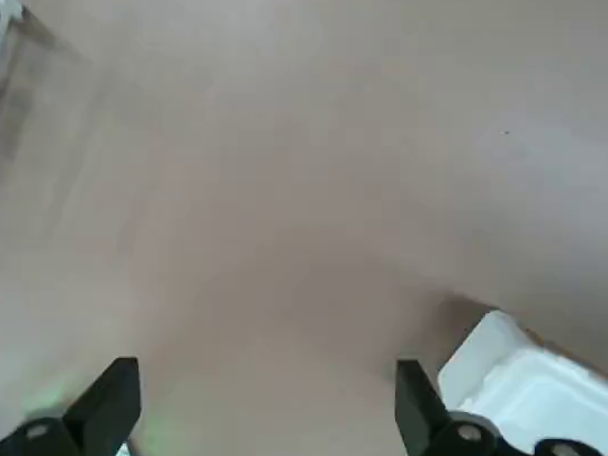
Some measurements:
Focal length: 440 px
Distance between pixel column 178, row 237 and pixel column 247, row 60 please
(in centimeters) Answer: 24.0 cm or so.
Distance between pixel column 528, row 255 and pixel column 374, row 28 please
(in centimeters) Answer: 32.9 cm or so.
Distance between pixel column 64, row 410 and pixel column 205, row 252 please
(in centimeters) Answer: 36.9 cm or so.
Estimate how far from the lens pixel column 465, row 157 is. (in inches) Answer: 20.2 in.
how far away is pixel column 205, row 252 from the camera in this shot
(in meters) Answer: Looks like 0.576 m.
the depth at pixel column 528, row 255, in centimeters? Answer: Approximately 54.3 cm.
